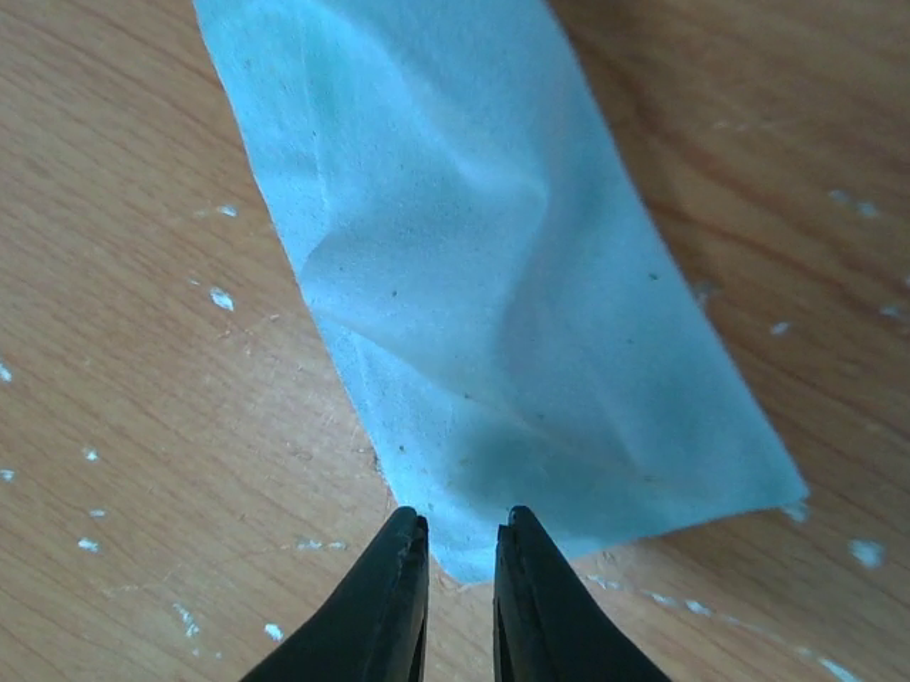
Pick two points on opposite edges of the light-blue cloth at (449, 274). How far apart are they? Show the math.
Physical size ≈ 6.2 cm
Edge pixels: (326, 340), (627, 180)
Apparent size = sqrt((627 - 326)^2 + (340 - 180)^2) = 341 px
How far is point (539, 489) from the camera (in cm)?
10.0
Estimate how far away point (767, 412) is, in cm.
8.9
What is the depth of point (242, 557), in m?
0.130
